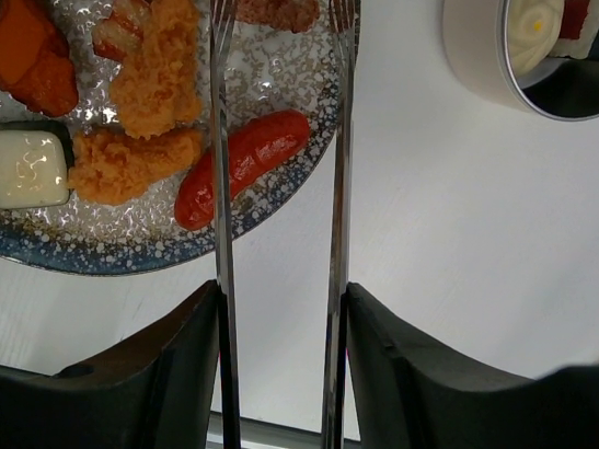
[request] Where along the depth axis is the surface at <591, 250>, counting from the camera? Reply in plain English.
[reply] The distance between the lens and the surface at <591, 250> is 14.5 inches.
[request] Check the photo: how much farther is the surface at <315, 359> than the surface at <279, 62>? Reply in plain English.
[reply] With the surface at <279, 62> set to zero depth, the surface at <315, 359> sits at 4.2 inches.
[request] distance camera the surface at <163, 156>
Reply in plain English.
[reply] The distance from the camera to the surface at <163, 156> comes out to 8.8 inches.
[request] which is nearer, the surface at <211, 45> or the surface at <291, 318>
Reply in plain English.
[reply] In this photo, of the surface at <211, 45> and the surface at <291, 318>, the one closer to the camera is the surface at <211, 45>.
